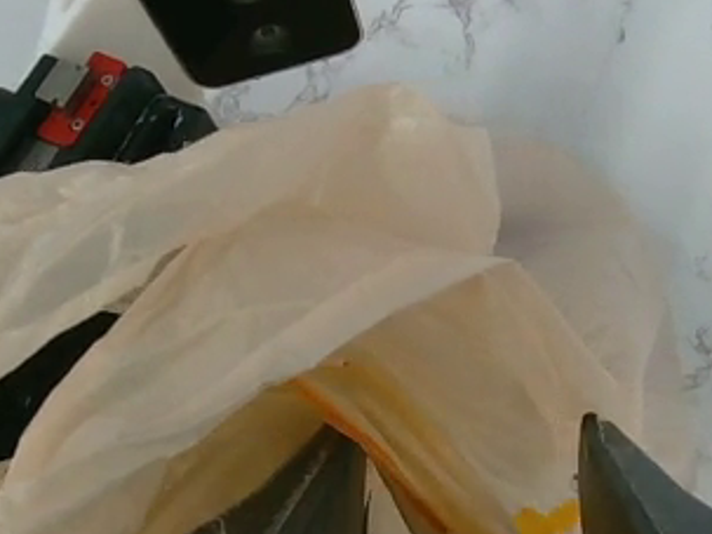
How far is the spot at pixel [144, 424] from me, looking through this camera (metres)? About 0.115 metres.
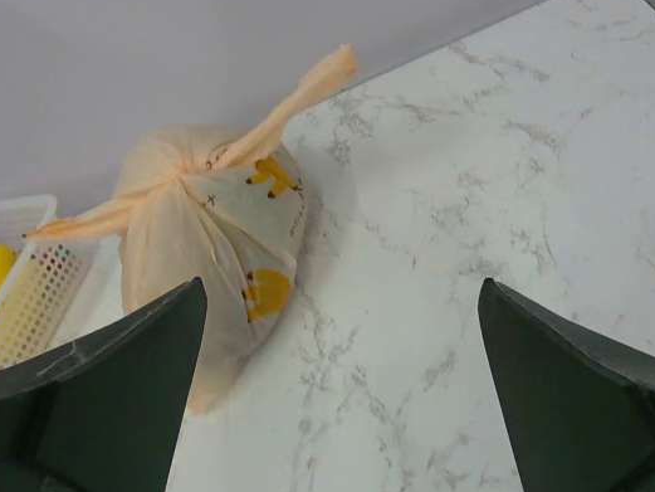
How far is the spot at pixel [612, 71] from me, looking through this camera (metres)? About 0.472 metres.
